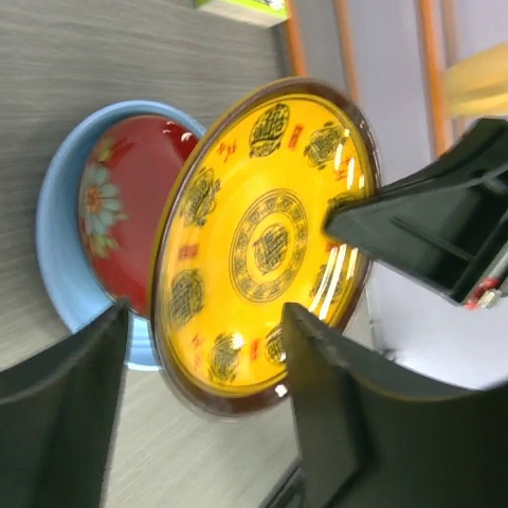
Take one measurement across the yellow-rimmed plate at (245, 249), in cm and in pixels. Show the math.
True span ≈ 14.4 cm
Opposite edges: (237, 415), (289, 78)
Span in pixels = √((289 - 237)² + (415 - 78)²) = 341 px
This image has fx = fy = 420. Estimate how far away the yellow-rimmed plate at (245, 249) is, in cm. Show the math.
Depth = focal length × true span / span in pixels = 420 × 14.4 / 341 = 17.7 cm
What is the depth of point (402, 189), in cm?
22.2
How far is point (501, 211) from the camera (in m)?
0.212
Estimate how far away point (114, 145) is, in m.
0.285
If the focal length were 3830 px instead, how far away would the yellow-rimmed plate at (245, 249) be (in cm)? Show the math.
Depth = focal length × true span / span in pixels = 3830 × 14.4 / 341 = 161.7 cm
